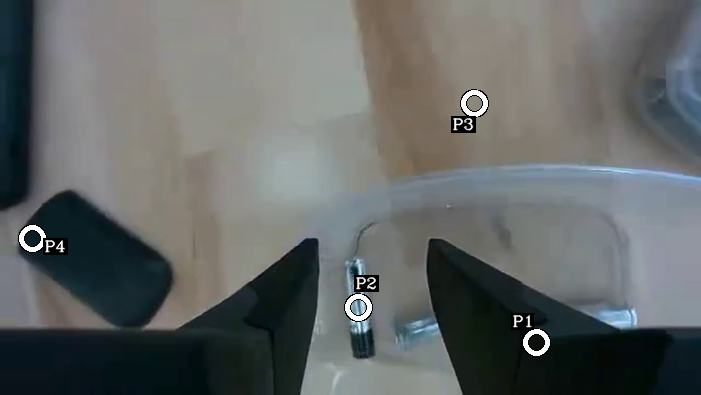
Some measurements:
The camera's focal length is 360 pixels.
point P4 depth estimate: 179 mm
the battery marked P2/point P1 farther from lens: The battery marked P2
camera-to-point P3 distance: 160 mm
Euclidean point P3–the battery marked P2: 108 mm
